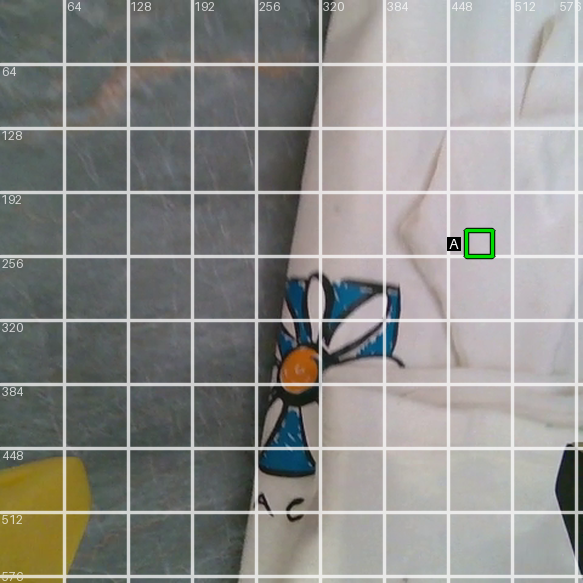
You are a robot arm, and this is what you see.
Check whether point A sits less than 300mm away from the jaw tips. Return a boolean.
True
